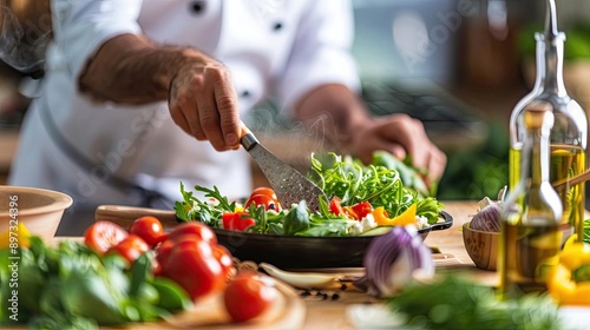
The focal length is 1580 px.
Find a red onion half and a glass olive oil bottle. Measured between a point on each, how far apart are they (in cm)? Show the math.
Red onion half: pixel (395, 261), depth ≈ 167.0 cm
Glass olive oil bottle: pixel (531, 213), depth ≈ 164.7 cm
Gap in the image plane ≈ 14.9 cm
Depth gap = 167.0 - 164.7 = 2.3 cm
Straight-line distance = √(gap in the image plane² + depth gap²) = √(14.9² + 2.3²) = 15.1 cm
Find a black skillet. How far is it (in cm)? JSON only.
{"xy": [271, 244], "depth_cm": 180.6}
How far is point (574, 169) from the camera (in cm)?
185.7
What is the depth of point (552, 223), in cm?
164.7
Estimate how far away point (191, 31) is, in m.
2.552
